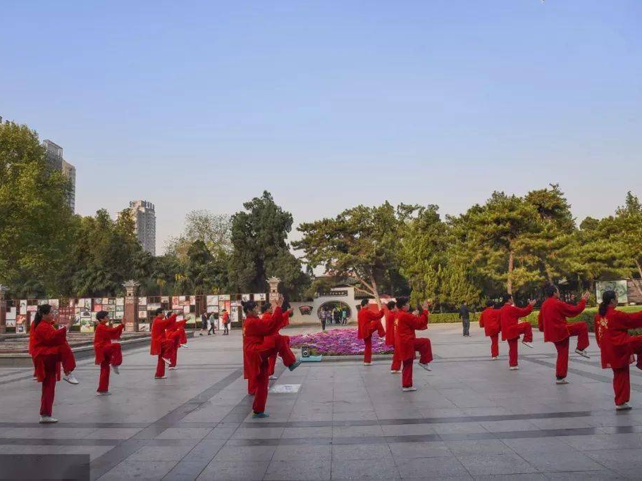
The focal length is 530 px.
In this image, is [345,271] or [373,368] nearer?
[373,368]

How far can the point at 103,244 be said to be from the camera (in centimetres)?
4779

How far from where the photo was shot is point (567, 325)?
9506 mm

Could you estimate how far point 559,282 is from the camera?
45293mm

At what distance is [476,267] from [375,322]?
96.9ft

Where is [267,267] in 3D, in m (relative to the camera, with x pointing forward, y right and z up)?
(44.29, -4.53, -2.26)

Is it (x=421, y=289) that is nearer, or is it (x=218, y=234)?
(x=421, y=289)

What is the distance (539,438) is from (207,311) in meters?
31.7

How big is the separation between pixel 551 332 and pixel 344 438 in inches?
202

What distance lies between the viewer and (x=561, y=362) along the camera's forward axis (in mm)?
9329

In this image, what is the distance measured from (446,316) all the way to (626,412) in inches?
1362

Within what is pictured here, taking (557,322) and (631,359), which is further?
(557,322)

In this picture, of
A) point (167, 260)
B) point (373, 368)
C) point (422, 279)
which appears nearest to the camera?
point (373, 368)

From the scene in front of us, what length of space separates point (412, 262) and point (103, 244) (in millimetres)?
27830

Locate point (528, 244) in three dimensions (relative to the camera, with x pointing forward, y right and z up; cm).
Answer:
(3700, 1443, -30)

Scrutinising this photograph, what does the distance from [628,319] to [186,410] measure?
6423mm

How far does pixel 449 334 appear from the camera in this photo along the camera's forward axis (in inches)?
1035

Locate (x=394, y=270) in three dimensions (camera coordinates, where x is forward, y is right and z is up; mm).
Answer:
(45893, 6411, -2573)

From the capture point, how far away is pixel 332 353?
14656mm

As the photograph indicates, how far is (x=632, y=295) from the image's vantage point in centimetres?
4557

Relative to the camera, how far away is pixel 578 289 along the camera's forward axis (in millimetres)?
46037

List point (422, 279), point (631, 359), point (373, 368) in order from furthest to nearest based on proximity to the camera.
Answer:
point (422, 279), point (373, 368), point (631, 359)

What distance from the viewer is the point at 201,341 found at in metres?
24.9
